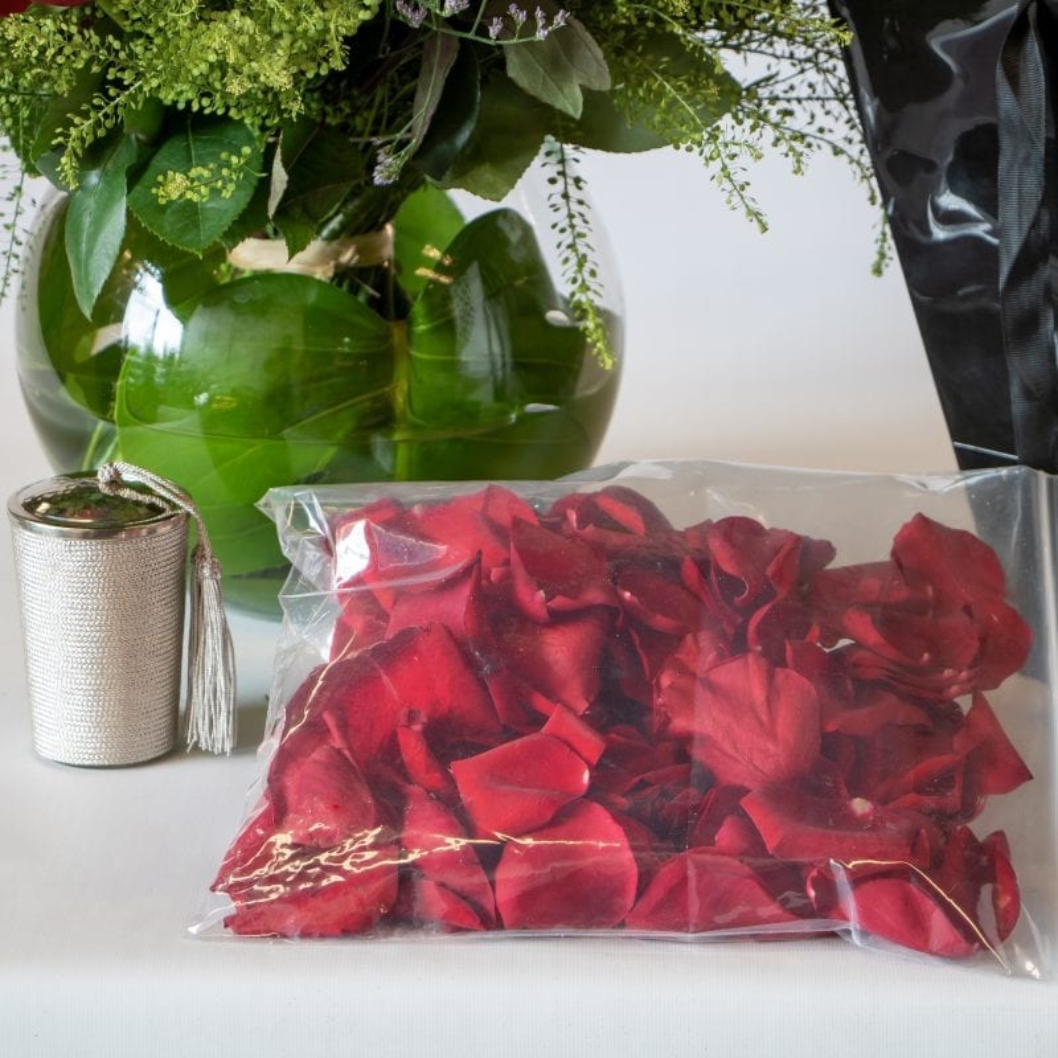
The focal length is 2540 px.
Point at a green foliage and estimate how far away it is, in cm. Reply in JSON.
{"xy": [575, 249], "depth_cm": 81.8}
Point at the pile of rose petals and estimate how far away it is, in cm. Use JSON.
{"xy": [638, 732], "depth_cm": 71.6}
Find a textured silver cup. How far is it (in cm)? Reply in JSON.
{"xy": [101, 618], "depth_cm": 78.1}
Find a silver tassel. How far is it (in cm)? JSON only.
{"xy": [203, 619], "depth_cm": 80.6}
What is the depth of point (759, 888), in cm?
69.9
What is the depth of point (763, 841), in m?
0.700
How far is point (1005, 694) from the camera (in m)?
0.737
